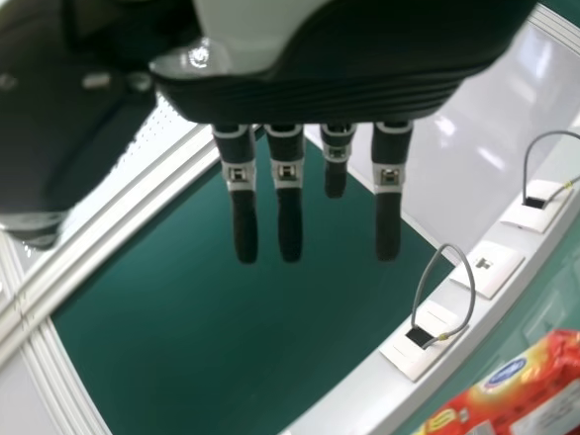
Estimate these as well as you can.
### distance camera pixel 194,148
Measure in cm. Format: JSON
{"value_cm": 79.8}

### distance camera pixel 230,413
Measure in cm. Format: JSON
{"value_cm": 55.3}

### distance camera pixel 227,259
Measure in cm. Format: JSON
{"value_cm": 67.4}

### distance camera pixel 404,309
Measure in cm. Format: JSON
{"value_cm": 55.1}

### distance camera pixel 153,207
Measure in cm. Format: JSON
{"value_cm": 76.2}

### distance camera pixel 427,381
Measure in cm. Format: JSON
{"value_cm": 43.0}

